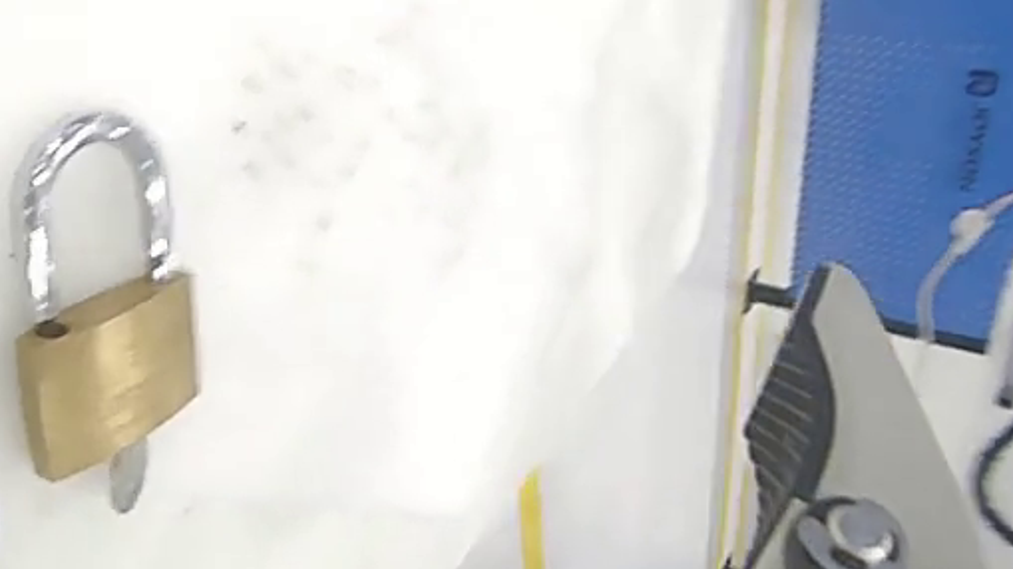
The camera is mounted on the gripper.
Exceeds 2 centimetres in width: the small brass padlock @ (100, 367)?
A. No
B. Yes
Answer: B
